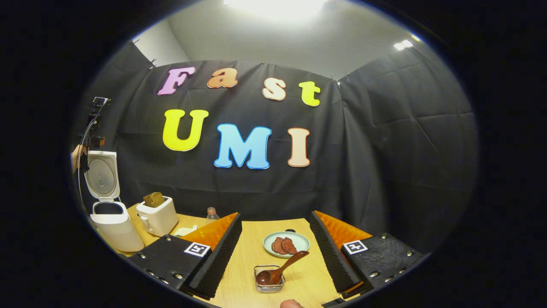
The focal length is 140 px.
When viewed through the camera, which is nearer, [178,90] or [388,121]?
[388,121]

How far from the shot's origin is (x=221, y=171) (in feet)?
2.602

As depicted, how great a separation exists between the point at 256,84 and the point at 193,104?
1.607ft

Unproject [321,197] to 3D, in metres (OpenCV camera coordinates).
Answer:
(0.344, 0.341, 0.924)

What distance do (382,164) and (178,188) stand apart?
50.97 inches

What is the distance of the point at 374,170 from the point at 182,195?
1236 mm

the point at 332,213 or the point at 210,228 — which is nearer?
the point at 210,228

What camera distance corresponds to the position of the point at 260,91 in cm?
90.0

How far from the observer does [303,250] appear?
24.1 centimetres

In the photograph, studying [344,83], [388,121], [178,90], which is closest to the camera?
[388,121]

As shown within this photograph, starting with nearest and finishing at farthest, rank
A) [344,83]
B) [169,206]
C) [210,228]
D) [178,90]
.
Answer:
[210,228] → [169,206] → [178,90] → [344,83]

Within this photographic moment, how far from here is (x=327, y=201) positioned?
887mm

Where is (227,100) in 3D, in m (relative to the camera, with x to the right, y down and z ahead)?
(-0.318, -0.430, 0.832)

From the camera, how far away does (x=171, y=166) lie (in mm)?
711

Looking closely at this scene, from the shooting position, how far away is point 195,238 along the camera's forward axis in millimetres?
76

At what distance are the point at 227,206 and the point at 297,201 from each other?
1.520ft

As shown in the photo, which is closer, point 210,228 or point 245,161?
point 210,228

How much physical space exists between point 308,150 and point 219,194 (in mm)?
686

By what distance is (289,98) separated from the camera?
95.5 cm

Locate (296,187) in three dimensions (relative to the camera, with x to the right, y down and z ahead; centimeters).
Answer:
(14.9, 23.4, 89.1)

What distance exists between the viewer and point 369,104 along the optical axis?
2.576ft

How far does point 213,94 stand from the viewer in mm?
805

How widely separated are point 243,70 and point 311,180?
1.091 meters
